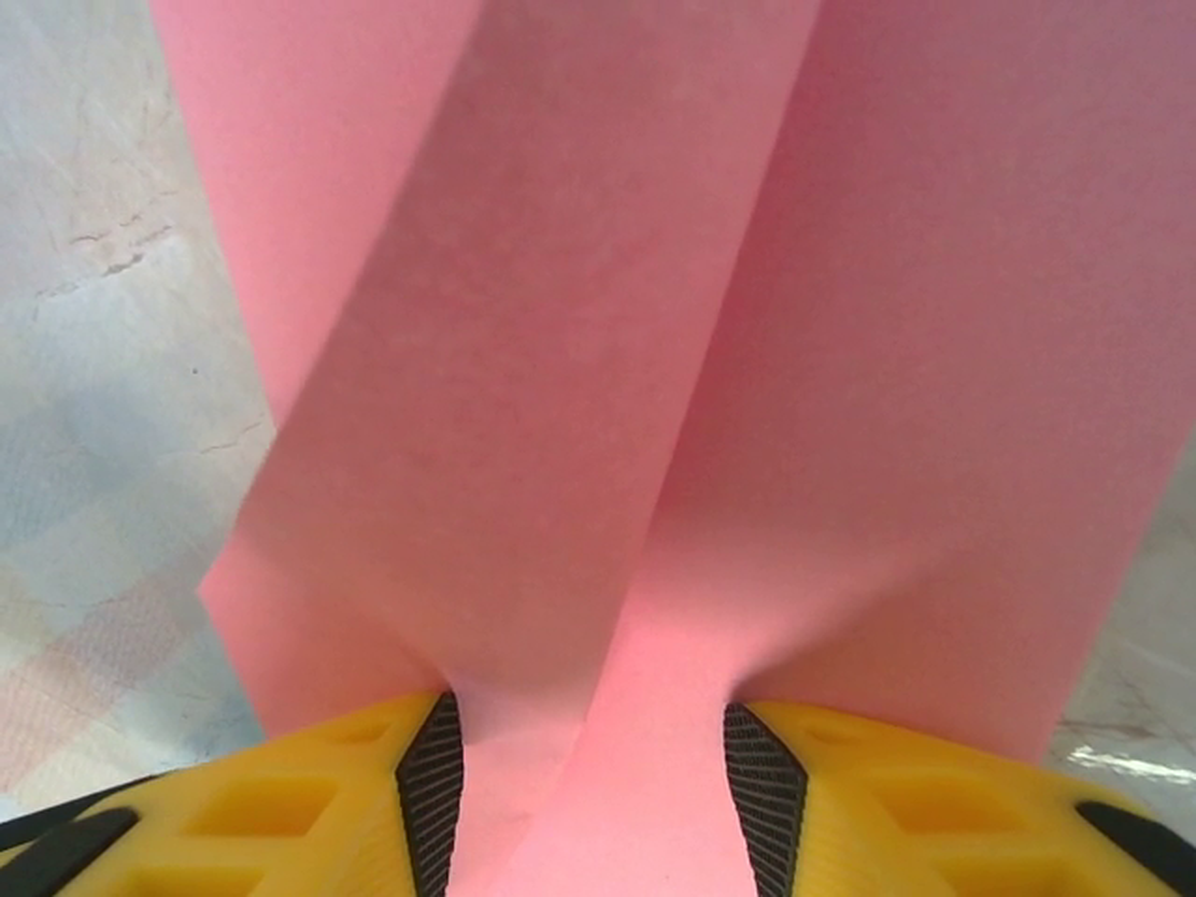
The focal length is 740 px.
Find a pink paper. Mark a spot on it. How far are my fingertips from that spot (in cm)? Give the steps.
Where the fingertips would meet: at (600, 728), depth: about 9.3 cm
Pink paper: at (911, 475), depth: about 6.5 cm
Ahead = object depth - fingertip depth = 6.5 - 9.3 = -2.8 cm
Right of the fingertips: about 2.7 cm
Down from the fingertips: about -3.3 cm
Straight-line distance = sqrt(ahead^2 + right^2 + down^2) = sqrt((-2.8)^2 + 2.7^2 + (-3.3)^2) = 5.1 cm
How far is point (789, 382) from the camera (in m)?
0.065
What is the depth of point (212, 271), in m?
0.089
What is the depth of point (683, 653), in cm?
8.5
